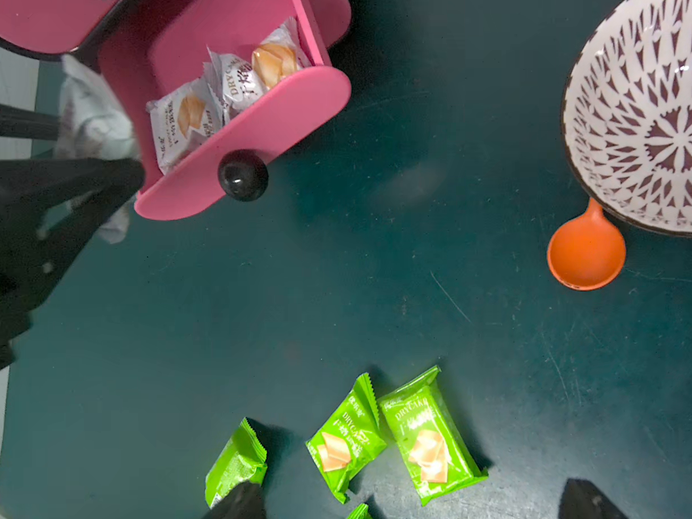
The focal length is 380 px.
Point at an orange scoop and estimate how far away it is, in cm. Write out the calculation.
Pixel: (587, 248)
Opposite edges: (563, 225), (612, 279)
Size in pixels = sqrt((612 - 563)**2 + (279 - 225)**2) = 73 px
True size ~ 4.2 cm
Depth = focal length * true size / size in pixels = 380 * 4.2 / 73 = 21.9 cm
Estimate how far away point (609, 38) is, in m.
0.193
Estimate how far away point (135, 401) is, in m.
0.408
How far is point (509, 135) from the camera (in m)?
0.263
